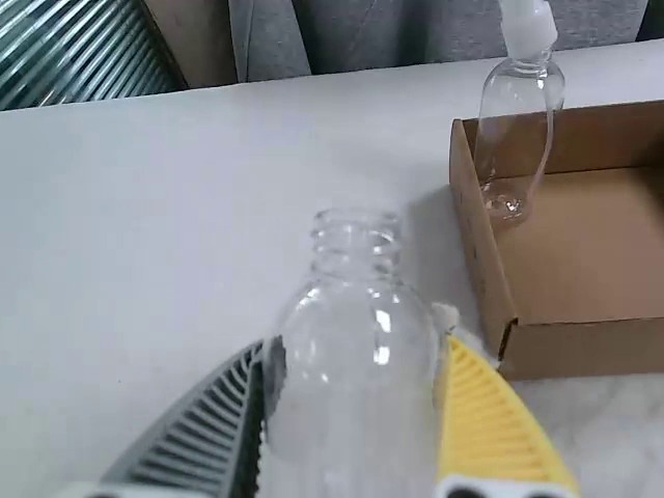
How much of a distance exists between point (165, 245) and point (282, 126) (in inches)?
6.38

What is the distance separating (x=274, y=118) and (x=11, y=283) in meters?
0.26

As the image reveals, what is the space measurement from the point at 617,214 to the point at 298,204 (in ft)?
0.72

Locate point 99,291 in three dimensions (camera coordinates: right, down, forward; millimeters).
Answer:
(-169, 28, 340)

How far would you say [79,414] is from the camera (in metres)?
0.27

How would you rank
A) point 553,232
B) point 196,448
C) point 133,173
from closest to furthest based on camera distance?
point 196,448
point 553,232
point 133,173

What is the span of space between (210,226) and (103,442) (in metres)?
0.17

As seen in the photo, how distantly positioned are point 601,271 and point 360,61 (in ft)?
1.27

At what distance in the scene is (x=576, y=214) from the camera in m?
0.31

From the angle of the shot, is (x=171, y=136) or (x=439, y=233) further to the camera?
(x=171, y=136)

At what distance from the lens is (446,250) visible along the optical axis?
31.0cm

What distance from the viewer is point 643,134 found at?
319mm

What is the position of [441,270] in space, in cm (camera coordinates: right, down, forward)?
(6.9, 1.2, 30.0)

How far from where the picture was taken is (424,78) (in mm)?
451

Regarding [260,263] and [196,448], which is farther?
[260,263]

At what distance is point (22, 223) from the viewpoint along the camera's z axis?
0.41m

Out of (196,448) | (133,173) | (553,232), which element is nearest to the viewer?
(196,448)

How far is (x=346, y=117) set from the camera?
43.2cm

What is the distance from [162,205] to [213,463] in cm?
32.8

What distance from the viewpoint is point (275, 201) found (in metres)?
0.37

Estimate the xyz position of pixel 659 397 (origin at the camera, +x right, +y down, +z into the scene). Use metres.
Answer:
(0.156, 0.070, 0.224)

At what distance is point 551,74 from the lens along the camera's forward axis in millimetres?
260
